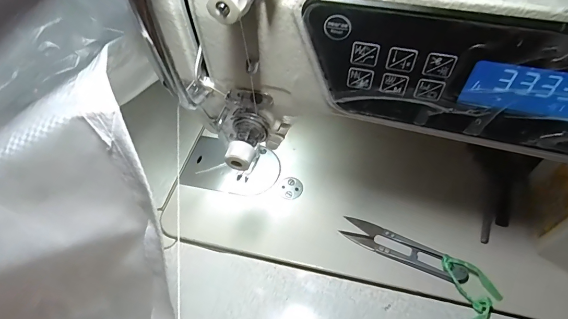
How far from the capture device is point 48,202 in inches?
6.61

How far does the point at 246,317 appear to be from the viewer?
267 millimetres

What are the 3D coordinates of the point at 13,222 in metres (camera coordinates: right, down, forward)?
(-0.128, 0.030, 0.164)

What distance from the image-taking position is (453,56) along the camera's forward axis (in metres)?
0.144

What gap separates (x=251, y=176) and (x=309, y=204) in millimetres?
65

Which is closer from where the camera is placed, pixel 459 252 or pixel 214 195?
pixel 459 252

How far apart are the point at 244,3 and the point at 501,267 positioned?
0.279 metres

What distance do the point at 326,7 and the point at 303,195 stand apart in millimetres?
211

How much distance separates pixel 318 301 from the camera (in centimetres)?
27.0

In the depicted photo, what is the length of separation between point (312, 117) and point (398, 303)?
8.01 inches

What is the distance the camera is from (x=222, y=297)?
0.907ft

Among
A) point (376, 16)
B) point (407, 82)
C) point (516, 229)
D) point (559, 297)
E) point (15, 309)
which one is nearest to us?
point (376, 16)

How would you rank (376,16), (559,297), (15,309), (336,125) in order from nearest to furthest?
(376,16) < (15,309) < (559,297) < (336,125)

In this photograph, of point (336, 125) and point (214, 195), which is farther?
point (336, 125)

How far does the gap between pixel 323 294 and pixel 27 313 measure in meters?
0.198

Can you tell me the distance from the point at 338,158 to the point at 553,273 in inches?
7.77

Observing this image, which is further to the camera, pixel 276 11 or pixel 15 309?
pixel 15 309

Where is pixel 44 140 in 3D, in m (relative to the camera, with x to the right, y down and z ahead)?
(-0.106, -0.008, 0.153)

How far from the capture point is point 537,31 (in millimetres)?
126

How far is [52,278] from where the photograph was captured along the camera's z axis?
201 millimetres

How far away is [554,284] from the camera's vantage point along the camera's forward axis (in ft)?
0.871

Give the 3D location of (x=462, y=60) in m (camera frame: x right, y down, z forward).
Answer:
(0.075, -0.041, 0.145)

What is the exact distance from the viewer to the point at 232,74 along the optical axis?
0.199m
